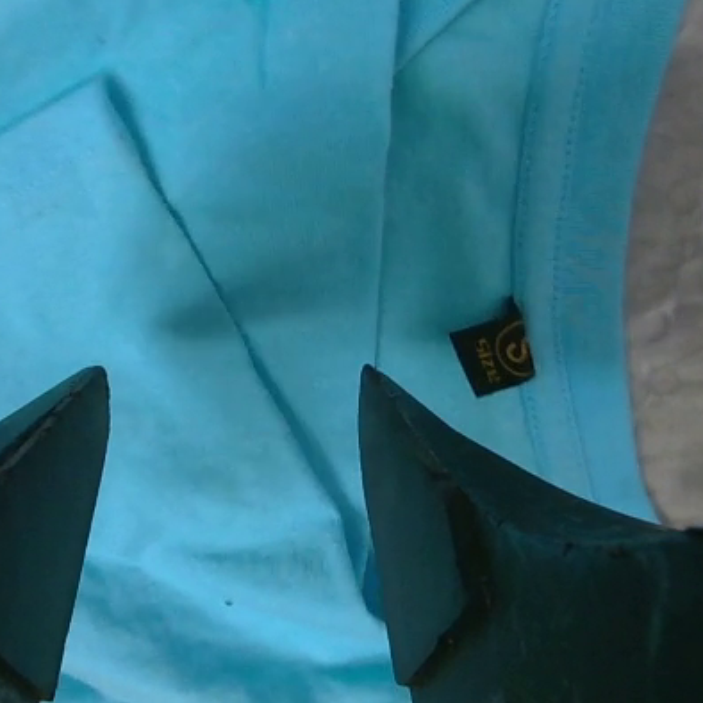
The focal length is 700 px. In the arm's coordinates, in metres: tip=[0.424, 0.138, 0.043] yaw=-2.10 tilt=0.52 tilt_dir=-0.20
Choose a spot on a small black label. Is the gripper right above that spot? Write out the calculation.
Small black label: at (493, 348)
Spot straight below the gripper: (251, 343)
Offset right in the picture ~ 0.055 m
Offset up in the picture ~ 0.005 m
Picture right, in the arm's axes = (cos(yaw), sin(yaw)) = (cos(-2.10), sin(-2.10)) = (-0.505, -0.863)
Picture up, in the arm's axes = (-sin(yaw), cos(yaw)) = (0.863, -0.505)
Move = offset right * picture right + offset up * picture up = 0.055 * (-0.505, -0.863) + 0.005 * (0.863, -0.505) = (-0.023, -0.050) m
Goal = tip + move = (0.424, 0.138) + (-0.023, -0.050) = (0.401, 0.088) m
Distance to move = sqrt((-0.023)**2 + (-0.050)**2) = 0.055 m
Lined up (within 0.02 m)? 0.055 >= 0.02, so no
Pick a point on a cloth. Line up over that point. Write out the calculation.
Cloth: at (215, 138)
Spot straight below the gripper: (251, 343)
Offset right in the picture ~ -0.008 m
Offset up in the picture ~ 0.049 m
Picture right, in the arm's axes = (cos(yaw), sin(yaw)) = (cos(-2.10), sin(-2.10)) = (-0.505, -0.863)
Picture up, in the arm's axes = (-sin(yaw), cos(yaw)) = (0.863, -0.505)
Move = offset right * picture right + offset up * picture up = -0.008 * (-0.505, -0.863) + 0.049 * (0.863, -0.505) = (0.046, -0.018) m
Goal = tip + move = (0.424, 0.138) + (0.046, -0.018) = (0.470, 0.120) m
Distance to move = sqrt(0.046**2 + (-0.018)**2) = 0.049 m
Lined up before moving (within 0.02 m)? 0.049 >= 0.02, so no
